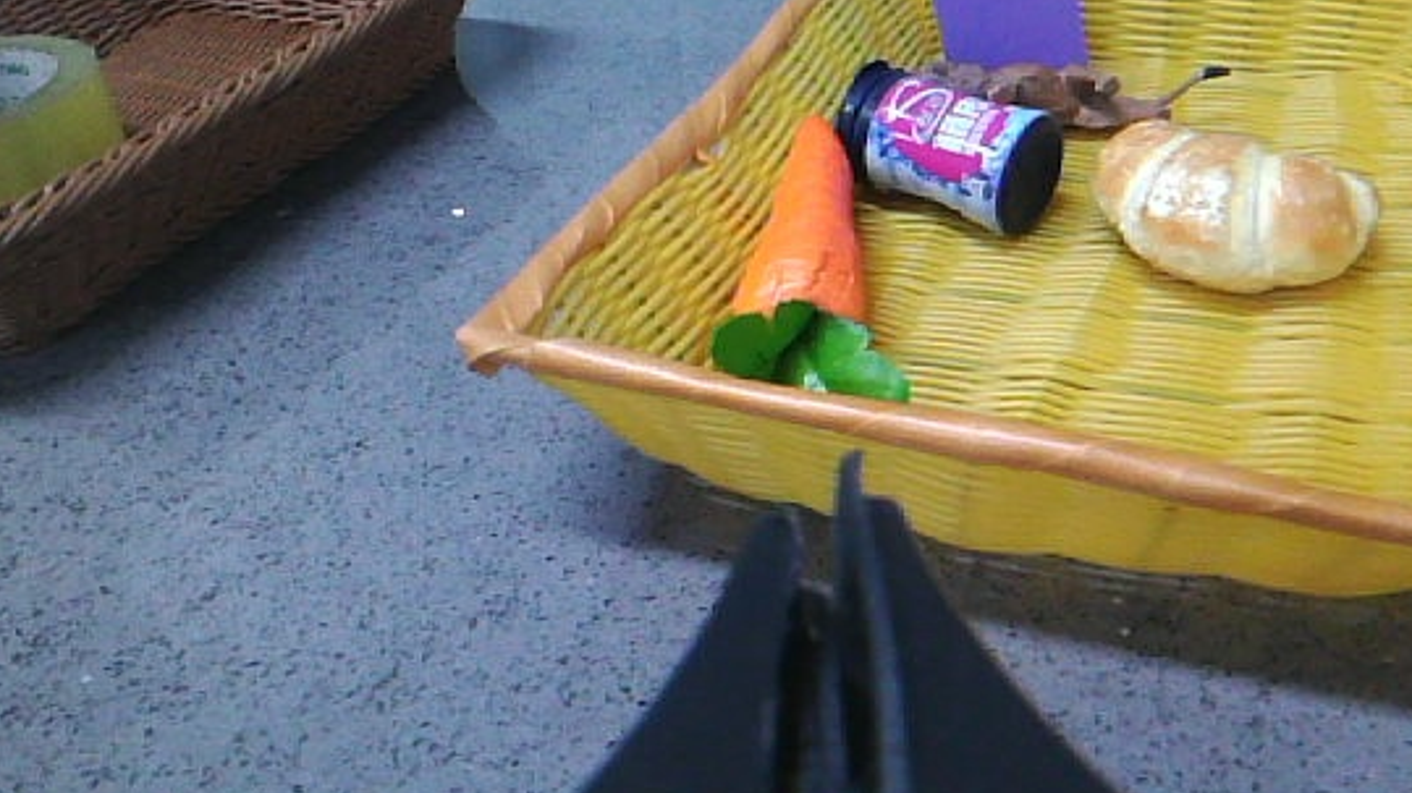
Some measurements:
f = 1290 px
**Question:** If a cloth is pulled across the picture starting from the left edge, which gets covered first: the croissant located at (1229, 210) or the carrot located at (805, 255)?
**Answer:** The carrot.

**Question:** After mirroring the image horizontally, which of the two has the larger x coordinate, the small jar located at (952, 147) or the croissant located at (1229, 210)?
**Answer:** The small jar.

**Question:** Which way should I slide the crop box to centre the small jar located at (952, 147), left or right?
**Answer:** Right.

